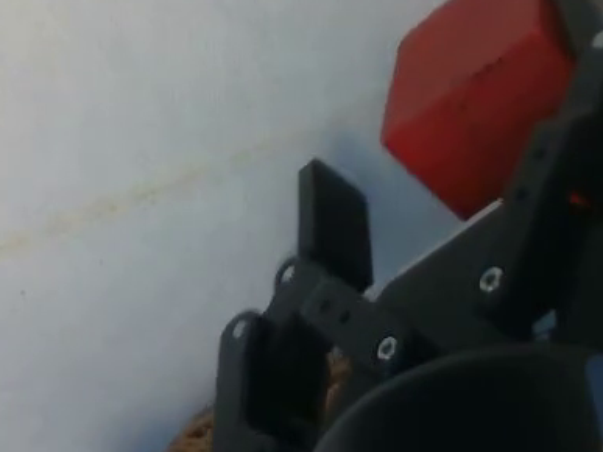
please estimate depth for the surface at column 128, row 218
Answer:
The depth is 13.1 inches.
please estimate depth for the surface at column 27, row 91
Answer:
The depth is 12.0 inches.
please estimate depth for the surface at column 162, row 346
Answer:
The depth is 14.8 inches.
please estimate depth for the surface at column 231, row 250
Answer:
The depth is 13.1 inches.
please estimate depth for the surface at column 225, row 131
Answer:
The depth is 11.8 inches.
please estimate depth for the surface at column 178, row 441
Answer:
The depth is 15.0 inches.
